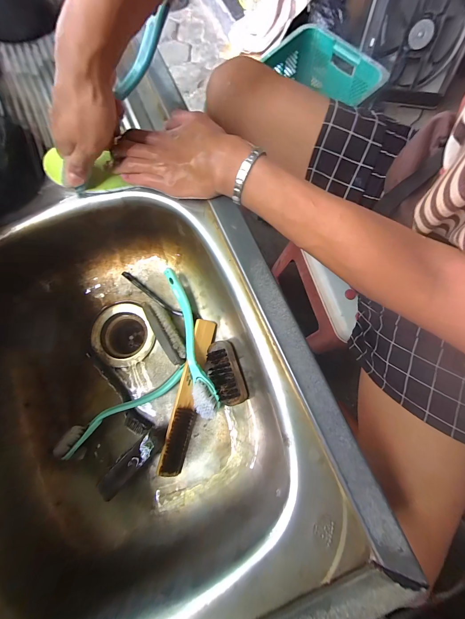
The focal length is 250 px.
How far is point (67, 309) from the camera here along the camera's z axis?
0.42 metres

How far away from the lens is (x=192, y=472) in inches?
14.64

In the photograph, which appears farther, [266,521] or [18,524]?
[18,524]

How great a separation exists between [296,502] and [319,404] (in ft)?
0.32

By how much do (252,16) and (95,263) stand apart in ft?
5.06

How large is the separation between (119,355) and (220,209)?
290 millimetres

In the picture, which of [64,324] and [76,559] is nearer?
[76,559]

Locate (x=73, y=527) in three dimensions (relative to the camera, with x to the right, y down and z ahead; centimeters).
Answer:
(-20.2, 27.8, 31.8)

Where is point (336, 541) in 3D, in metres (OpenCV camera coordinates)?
(0.103, 0.230, 0.248)

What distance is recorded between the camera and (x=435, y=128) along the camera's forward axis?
1.136 ft

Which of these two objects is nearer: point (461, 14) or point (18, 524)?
point (18, 524)

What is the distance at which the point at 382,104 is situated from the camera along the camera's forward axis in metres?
1.08

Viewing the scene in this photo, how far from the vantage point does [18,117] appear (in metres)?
0.38

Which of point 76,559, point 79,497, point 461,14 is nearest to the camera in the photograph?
point 76,559

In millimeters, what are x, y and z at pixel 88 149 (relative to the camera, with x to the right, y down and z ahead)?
(-157, -174, 273)

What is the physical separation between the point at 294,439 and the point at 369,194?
37.0 cm

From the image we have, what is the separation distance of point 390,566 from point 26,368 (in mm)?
514

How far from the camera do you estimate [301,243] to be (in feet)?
0.89

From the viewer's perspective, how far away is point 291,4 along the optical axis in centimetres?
93.5

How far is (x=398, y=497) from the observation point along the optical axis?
328 millimetres

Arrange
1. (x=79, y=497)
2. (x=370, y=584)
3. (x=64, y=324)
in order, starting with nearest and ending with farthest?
1. (x=370, y=584)
2. (x=79, y=497)
3. (x=64, y=324)

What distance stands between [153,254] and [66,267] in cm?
13.9

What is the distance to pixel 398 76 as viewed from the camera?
102.5cm
